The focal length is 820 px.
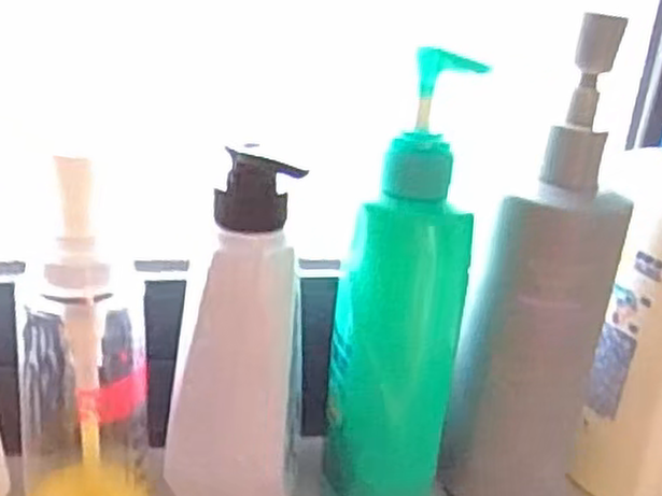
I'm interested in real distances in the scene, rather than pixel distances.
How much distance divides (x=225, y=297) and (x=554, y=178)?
6.71 inches

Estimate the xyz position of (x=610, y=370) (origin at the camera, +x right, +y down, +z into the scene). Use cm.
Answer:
(15.8, 6.9, 45.7)

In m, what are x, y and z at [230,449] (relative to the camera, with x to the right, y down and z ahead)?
(-0.048, 0.096, 0.393)

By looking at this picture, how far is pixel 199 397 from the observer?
388 mm

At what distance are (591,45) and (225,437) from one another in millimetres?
251

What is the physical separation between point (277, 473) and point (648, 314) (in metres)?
0.21

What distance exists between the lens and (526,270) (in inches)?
16.52

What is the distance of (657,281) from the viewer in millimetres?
424

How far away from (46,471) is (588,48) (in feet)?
1.09

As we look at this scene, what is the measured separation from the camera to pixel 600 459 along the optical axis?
0.47 meters

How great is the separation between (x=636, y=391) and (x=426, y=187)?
17.8 cm

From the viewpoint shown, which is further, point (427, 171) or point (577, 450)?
point (577, 450)

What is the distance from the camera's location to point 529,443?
0.45 meters

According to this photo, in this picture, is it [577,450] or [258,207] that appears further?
[577,450]

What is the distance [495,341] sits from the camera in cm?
44.1

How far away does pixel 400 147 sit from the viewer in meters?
0.38

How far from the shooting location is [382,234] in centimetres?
39.3

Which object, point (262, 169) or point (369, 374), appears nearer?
point (262, 169)

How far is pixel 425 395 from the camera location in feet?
1.33

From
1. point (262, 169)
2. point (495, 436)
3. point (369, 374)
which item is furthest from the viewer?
point (495, 436)

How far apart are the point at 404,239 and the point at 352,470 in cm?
12.9

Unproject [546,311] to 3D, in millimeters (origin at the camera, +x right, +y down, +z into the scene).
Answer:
(114, 34, 429)

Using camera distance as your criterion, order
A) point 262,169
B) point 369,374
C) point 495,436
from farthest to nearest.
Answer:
1. point 495,436
2. point 369,374
3. point 262,169
